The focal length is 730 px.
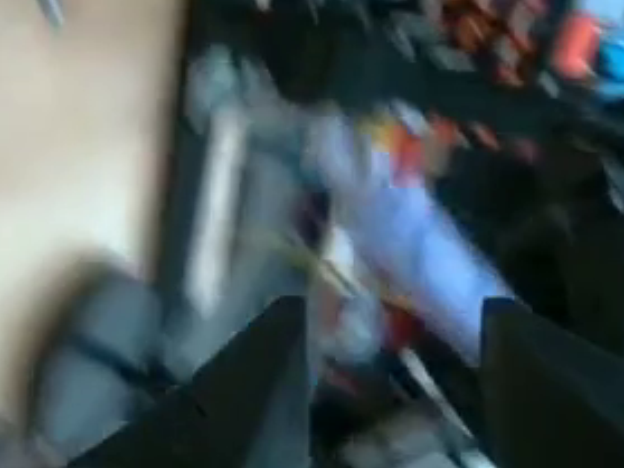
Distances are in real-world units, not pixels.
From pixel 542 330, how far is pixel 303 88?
0.485 metres

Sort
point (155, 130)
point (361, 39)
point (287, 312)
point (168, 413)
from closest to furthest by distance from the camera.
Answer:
point (168, 413)
point (287, 312)
point (361, 39)
point (155, 130)

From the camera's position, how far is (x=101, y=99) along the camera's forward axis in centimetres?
49.2

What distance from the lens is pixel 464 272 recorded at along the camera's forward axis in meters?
0.201

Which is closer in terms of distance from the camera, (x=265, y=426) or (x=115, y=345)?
(x=265, y=426)

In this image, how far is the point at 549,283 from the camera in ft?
0.679

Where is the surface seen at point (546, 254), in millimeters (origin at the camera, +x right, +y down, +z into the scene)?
(67, 6, 207)

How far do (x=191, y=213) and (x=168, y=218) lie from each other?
0.034m

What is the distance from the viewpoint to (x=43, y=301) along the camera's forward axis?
1.689 ft

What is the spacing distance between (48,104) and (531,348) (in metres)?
0.406

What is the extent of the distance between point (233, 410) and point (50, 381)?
48.9 centimetres

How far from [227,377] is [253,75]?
0.546m

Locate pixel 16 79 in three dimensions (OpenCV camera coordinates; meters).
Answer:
(-0.164, -0.086, 0.398)

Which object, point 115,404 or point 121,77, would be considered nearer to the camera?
point 121,77

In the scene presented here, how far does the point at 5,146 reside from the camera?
1.349ft

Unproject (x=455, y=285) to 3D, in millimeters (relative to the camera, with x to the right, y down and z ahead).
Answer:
(39, 14, 200)

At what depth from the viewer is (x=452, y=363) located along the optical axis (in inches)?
8.63

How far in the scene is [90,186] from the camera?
0.521 metres

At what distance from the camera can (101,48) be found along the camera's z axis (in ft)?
1.539

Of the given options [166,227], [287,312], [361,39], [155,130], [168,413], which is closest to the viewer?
[168,413]

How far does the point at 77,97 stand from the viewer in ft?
1.521

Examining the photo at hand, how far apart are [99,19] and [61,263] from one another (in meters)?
0.176
